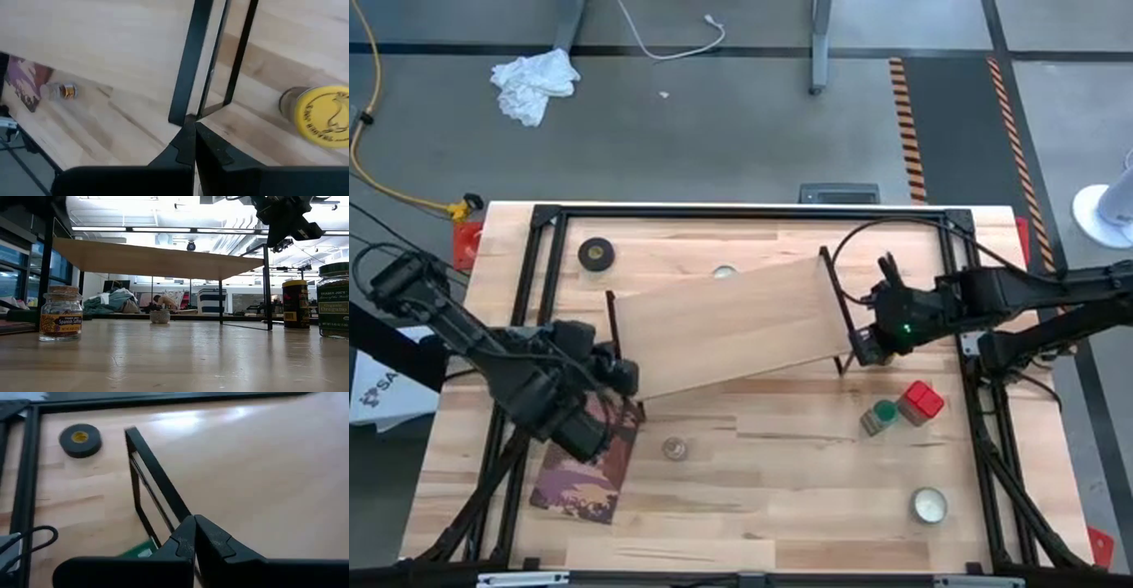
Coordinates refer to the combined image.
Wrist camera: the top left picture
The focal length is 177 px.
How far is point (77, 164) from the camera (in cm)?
42.0
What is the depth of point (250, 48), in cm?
25.1
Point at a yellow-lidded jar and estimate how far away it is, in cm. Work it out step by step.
Location: (323, 115)
Opposite edges: (313, 87), (313, 142)
Size in the image = 142 - 87 = 55 px
Real size ≈ 4.4 cm
Depth = focal length · real size / size in the image = 177 · 4.4 / 55 = 14.2 cm
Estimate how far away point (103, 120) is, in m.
0.375
